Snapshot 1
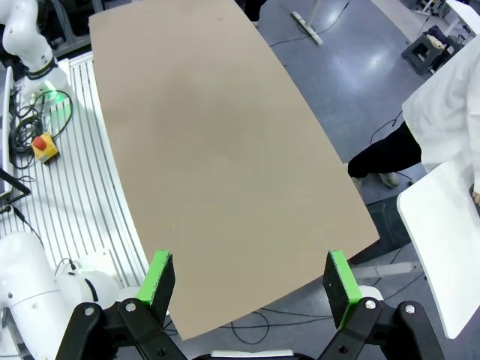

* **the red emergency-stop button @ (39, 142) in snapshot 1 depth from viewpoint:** 27.0 inches
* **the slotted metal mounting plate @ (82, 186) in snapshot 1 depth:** 30.0 inches
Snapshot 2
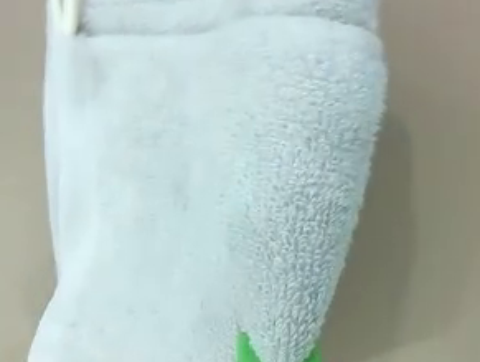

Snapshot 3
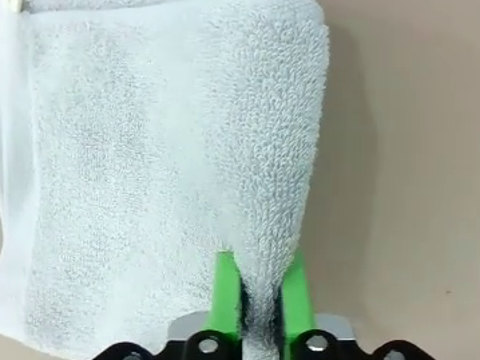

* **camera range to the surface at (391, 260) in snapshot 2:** 9.5 inches
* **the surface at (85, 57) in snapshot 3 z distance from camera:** 7.4 inches
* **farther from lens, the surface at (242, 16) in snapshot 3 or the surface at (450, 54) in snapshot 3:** the surface at (450, 54) in snapshot 3
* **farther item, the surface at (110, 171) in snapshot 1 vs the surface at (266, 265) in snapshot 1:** the surface at (110, 171) in snapshot 1
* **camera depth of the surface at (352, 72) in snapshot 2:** 5.0 inches
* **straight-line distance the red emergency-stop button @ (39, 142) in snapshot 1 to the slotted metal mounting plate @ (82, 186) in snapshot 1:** 8.2 inches
